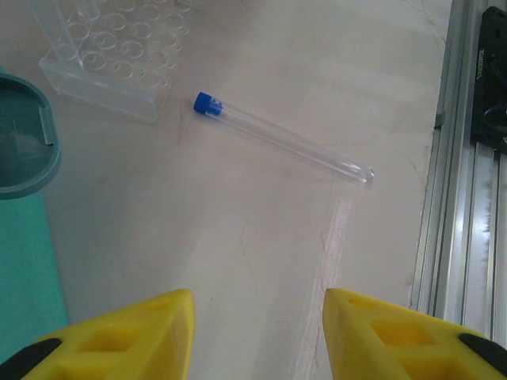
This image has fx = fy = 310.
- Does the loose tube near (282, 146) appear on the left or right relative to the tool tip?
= right
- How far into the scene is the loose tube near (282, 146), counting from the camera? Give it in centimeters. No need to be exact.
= 26
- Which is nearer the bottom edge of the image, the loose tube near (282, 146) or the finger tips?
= the finger tips
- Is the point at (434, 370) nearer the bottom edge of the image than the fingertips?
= yes
